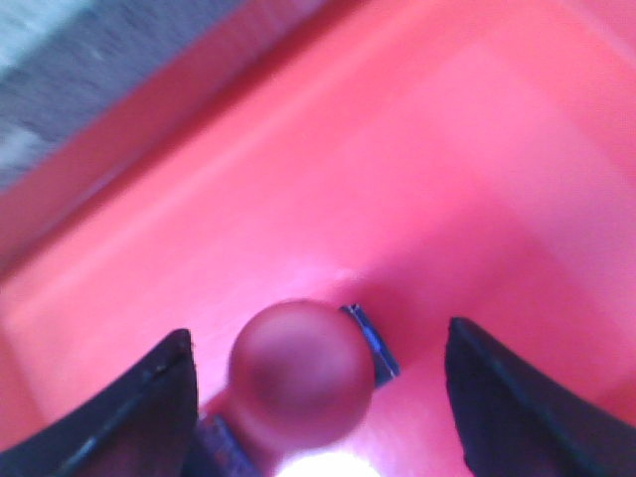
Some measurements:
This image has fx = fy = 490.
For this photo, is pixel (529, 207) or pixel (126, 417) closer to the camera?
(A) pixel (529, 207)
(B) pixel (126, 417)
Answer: B
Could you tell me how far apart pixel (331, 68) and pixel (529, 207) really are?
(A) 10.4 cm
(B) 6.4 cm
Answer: A
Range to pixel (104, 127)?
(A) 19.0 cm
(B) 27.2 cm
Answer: A
